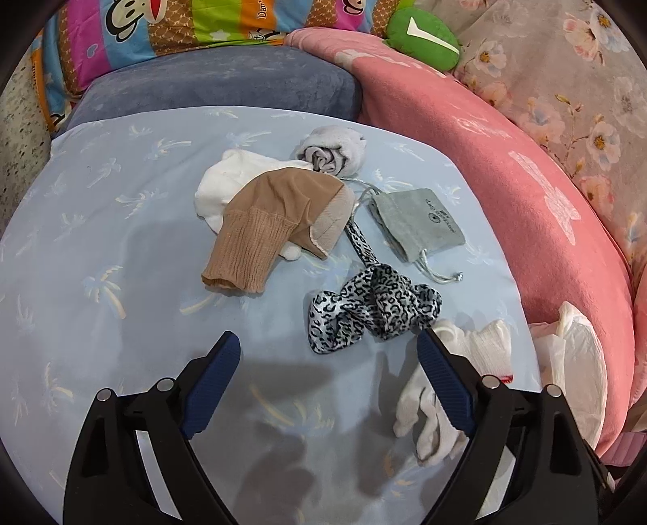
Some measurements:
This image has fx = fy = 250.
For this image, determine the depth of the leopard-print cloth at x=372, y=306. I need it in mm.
158 mm

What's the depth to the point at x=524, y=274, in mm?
326 mm

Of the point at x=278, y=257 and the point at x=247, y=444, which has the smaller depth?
The point at x=247, y=444

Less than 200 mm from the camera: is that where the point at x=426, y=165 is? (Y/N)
N

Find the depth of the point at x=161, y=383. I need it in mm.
65 mm

